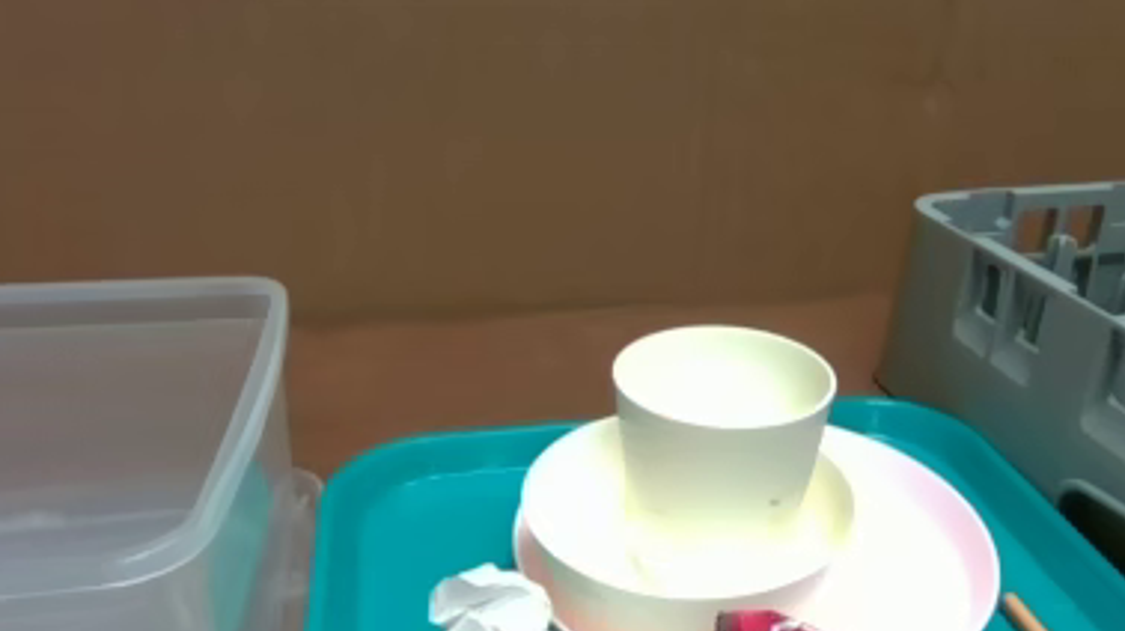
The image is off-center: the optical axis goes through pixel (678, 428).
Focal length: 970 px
Output the position of the cup relative to the camera: x, y, z in cm, axes x forward, y left, z up.
Answer:
(30.6, -1.5, 0.0)
